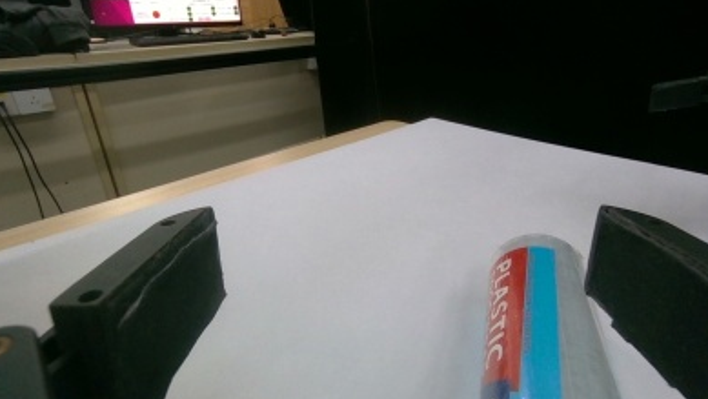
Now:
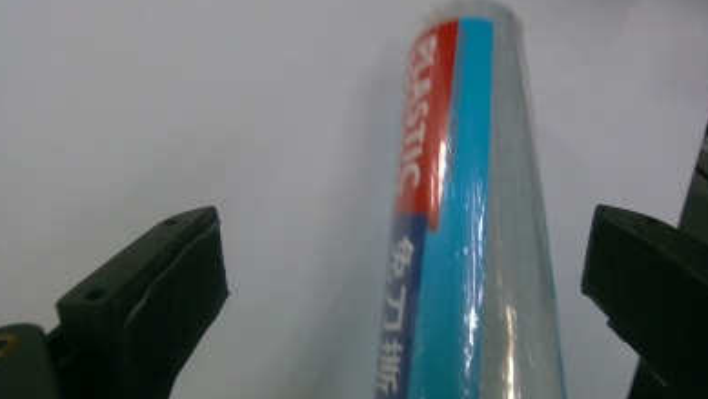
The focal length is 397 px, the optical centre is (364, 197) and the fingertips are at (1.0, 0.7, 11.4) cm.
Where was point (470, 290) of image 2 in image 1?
out of view
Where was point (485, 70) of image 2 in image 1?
[551, 280]
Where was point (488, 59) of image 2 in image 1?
[553, 273]
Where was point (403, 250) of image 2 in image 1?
out of view
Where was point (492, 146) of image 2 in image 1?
[561, 332]
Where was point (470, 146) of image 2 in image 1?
[543, 331]
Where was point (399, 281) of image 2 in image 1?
out of view
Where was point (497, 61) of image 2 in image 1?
[561, 275]
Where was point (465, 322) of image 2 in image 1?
out of view
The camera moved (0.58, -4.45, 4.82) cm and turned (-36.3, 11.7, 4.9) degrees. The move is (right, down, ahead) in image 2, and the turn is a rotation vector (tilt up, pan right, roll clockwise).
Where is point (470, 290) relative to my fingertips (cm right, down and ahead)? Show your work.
In image 1: out of view, so can't triangulate
Depth by eye ~ 12.0 cm
Right of the camera = (x - centre x) * depth / focal length = (470 - 364) * 12.0 / 397 = 3.2 cm
Down from the camera = (y - centre y) * depth / focal length = (290 - 197) * 12.0 / 397 = 2.8 cm
Offset = (right, down, depth) - fingertips = (3.2, 2.8, 12.0) - (1.0, 0.7, 11.4) = (2.2, 2.1, 0.6) cm
Between the fingers? no
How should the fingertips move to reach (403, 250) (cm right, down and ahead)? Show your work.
In image 1: out of view, so can't triangulate
Depth by eye ~ 13.6 cm
Right of the camera = (x - centre x) * depth / focal length = (403 - 364) * 13.6 / 397 = 1.3 cm
Down from the camera = (y - centre y) * depth / focal length = (250 - 197) * 13.6 / 397 = 1.8 cm
Offset = (right, down, depth) - fingertips = (1.3, 1.8, 13.6) - (1.0, 0.7, 11.4) = (0.3, 1.1, 2.2) cm
Between the fingers? no
